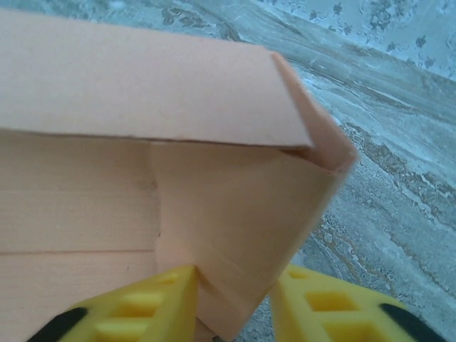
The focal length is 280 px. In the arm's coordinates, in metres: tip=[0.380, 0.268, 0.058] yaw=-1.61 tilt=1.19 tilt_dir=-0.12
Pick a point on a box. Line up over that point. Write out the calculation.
Box: at (235, 214)
Going straight down, the gripper lands at: (232, 276)
Gap right in the picture ≈ -0.006 m
Gap up in the picture ≈ 0.000 m
Picture right, in the arm's axes = (cos(yaw), sin(yaw)) = (cos(-1.61), sin(-1.61)) = (-0.039, -0.999)
Picture up, in the arm's axes = (-sin(yaw), cos(yaw)) = (0.999, -0.039)
Move = gap right × picture right + gap up × picture up = -0.006 × (-0.039, -0.999) + 0.000 × (0.999, -0.039) = (0.000, 0.006) m
Goal = tip + move = (0.380, 0.268) + (0.000, 0.006) = (0.380, 0.274) m
Distance to move = √(0.000² + 0.006²) = 0.006 m
Lined up already (within 0.02 m)? 0.006 < 0.02, so yes
